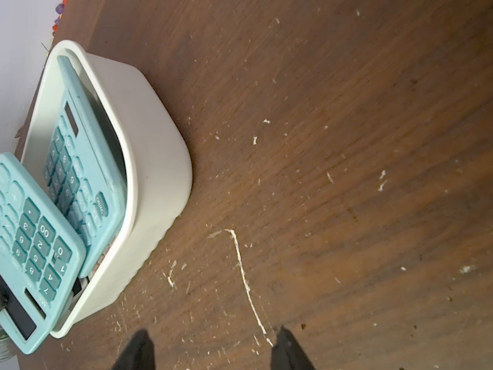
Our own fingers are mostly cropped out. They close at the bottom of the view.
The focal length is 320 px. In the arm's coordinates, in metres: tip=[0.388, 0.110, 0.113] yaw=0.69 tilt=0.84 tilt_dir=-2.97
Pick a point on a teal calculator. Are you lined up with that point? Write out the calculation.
Teal calculator: pixel (25, 258)
Going straight down, the gripper lands at: (348, 258)
Gap right in the image ≈ -0.235 m
Gap up in the image ≈ -0.038 m
Image right, in the arm's axes = (cos(yaw), sin(yaw)) = (cos(0.69), sin(0.69)) = (0.771, 0.637)
Image up, in the arm's axes = (-sin(yaw), cos(yaw)) = (-0.637, 0.771)
Move = gap right × image right + gap up × image up = -0.235 × (0.771, 0.637) + (-0.038) × (-0.637, 0.771) = (-0.157, -0.179) m
New position = tip + move = (0.388, 0.110) + (-0.157, -0.179) = (0.231, -0.069) m
Distance to move = √((-0.157)² + (-0.179)²) = 0.238 m
Lined up (within 0.02 m)? 0.238 ≥ 0.02, so no
